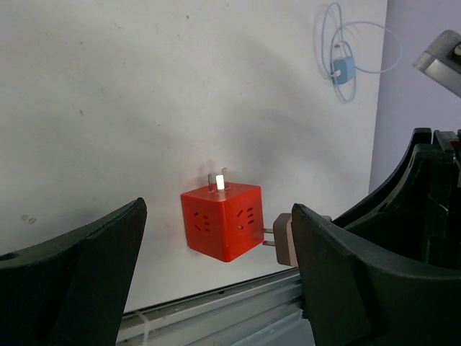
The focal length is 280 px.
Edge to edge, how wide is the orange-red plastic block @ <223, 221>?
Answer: Approx. 7.8 cm.
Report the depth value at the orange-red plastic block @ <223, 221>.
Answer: Approx. 24.8 cm.
